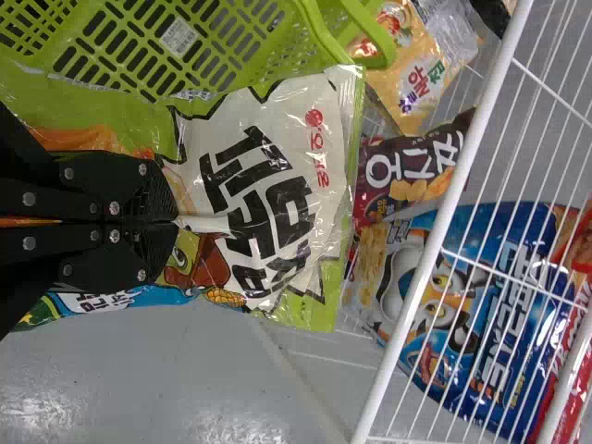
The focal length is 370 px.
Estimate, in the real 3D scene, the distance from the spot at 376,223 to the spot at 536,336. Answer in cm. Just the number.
25.0

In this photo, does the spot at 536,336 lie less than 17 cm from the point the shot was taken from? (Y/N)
N

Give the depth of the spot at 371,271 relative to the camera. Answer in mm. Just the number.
536

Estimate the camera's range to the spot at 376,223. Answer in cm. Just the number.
56.1

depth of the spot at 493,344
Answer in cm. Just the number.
41.5

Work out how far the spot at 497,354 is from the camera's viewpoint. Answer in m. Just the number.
0.409

